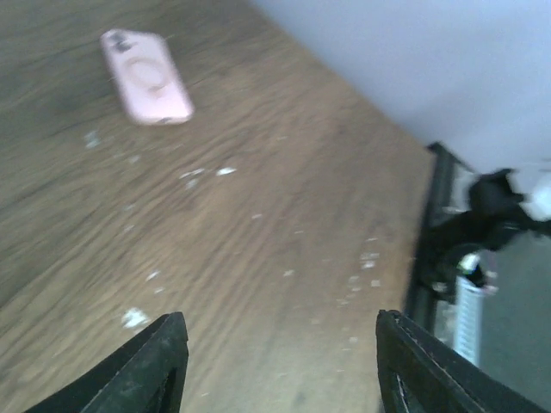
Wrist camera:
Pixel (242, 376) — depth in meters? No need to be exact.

0.31

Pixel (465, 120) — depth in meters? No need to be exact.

0.71

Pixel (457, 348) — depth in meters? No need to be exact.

0.45

